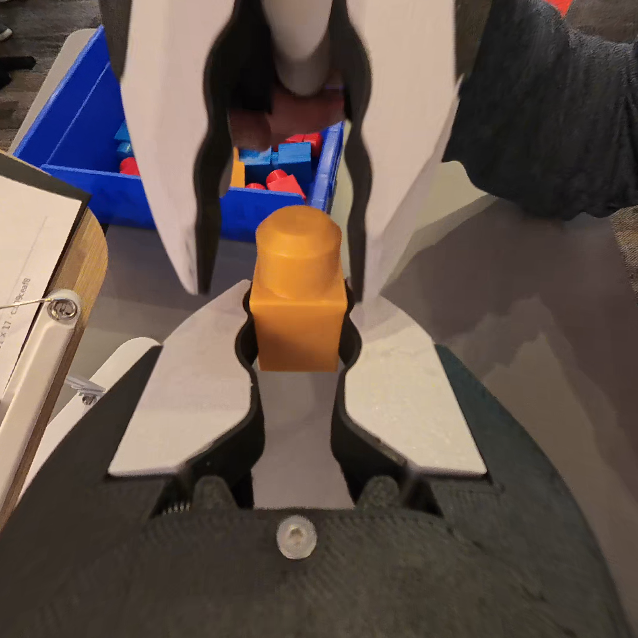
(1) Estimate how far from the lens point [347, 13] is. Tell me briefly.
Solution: About 0.076 m.
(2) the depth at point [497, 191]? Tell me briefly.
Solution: 0.296 m, roughly.
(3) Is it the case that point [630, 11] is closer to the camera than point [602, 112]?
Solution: No.
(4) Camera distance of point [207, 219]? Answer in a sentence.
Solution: The depth is 0.084 m.
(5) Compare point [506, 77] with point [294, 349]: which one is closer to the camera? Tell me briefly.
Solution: Looks like point [294, 349].
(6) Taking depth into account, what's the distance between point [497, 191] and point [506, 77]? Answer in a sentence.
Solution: It's about 0.101 m.
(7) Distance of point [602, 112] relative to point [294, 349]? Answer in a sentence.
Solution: It comes to 0.288 m.
